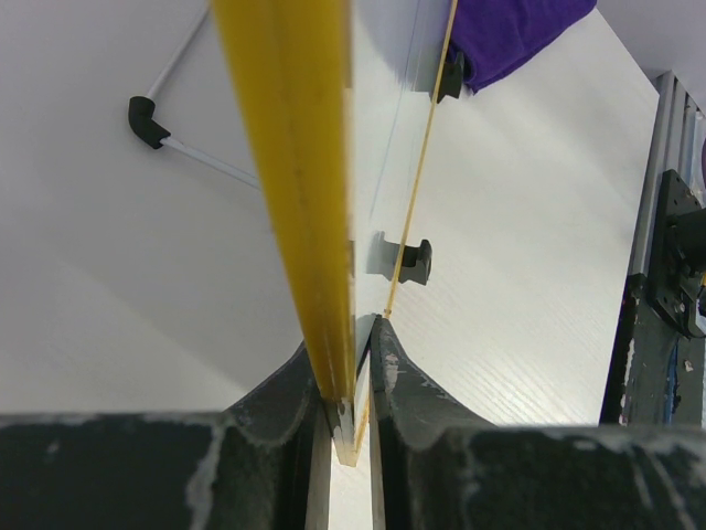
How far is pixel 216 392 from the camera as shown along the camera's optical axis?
20.8cm

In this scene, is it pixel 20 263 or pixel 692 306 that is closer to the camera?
pixel 20 263

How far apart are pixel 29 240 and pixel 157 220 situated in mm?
49

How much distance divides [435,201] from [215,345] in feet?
0.563

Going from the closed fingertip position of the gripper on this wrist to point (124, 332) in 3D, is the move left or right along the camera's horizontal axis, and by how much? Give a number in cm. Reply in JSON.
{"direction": "left", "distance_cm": 9.3}

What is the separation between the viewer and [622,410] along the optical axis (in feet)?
1.197

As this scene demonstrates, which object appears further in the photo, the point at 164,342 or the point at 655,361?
the point at 655,361

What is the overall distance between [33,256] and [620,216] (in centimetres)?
45.9

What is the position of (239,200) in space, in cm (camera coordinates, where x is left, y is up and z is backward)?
(5.7, 3.2, -23.9)

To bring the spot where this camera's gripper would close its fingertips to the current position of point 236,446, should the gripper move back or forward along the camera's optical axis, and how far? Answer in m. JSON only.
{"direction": "back", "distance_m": 0.115}

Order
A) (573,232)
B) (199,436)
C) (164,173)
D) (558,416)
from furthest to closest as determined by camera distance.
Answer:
(573,232)
(558,416)
(164,173)
(199,436)

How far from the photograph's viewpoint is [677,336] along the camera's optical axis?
1.413 ft

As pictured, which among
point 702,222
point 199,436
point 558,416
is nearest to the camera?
point 199,436

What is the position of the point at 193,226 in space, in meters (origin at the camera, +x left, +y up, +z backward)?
(0.075, 0.018, -0.223)

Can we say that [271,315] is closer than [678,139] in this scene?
Yes

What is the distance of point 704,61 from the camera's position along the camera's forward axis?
2.057 ft

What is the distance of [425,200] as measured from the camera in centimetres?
31.0

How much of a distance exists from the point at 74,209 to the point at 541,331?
0.296 m

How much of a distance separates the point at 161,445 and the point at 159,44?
9.97 inches

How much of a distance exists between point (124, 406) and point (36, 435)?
0.571 feet

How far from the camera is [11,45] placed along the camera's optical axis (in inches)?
7.91

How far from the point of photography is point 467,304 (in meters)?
0.305

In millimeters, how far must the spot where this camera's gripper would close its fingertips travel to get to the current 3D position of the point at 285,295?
96

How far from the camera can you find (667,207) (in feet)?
1.531

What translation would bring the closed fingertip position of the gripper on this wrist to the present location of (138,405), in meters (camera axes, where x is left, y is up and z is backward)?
(0.085, -0.038, -0.042)

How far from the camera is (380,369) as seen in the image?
3.85 inches

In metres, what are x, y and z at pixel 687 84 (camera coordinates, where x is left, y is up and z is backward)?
(-0.466, 0.251, -0.655)
